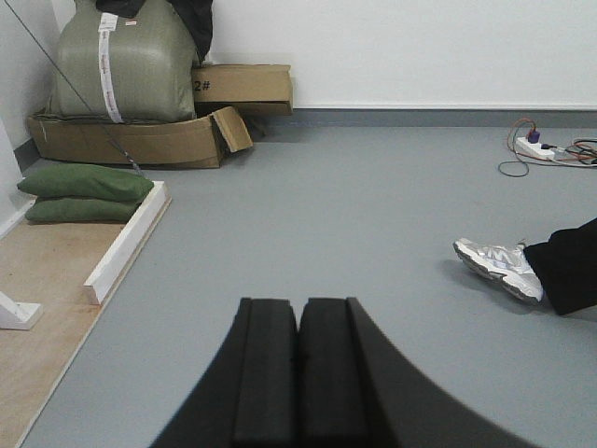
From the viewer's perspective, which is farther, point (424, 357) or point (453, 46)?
point (453, 46)

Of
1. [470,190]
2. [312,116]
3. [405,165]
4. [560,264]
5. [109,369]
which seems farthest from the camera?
[312,116]

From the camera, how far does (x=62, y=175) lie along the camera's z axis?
1755 millimetres

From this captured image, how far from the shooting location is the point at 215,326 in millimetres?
1343

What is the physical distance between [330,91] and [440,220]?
1.08 m

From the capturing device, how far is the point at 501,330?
131.2 cm

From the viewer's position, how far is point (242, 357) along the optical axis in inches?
4.22

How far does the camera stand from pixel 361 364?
0.10m

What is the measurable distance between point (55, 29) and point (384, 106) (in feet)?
5.90

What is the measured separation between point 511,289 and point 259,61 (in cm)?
172.1

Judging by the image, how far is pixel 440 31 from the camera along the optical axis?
232.5cm

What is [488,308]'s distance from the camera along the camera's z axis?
1385 mm

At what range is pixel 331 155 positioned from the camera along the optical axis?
2316mm

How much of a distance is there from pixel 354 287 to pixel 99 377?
761 mm

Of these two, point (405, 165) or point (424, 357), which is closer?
point (424, 357)

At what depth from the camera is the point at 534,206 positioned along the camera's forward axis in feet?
6.14

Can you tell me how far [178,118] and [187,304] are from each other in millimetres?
967

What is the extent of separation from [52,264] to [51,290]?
146 mm

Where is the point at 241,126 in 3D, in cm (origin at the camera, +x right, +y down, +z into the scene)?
(-28.0, -41.1, 230.8)

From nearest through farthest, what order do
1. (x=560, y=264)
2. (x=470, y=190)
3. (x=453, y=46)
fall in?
(x=560, y=264) < (x=470, y=190) < (x=453, y=46)

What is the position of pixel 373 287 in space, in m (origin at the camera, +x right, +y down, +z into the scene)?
(0.241, 0.250, 1.471)

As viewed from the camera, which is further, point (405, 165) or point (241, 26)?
point (241, 26)

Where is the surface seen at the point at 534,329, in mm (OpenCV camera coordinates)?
(667, 337, 1314)
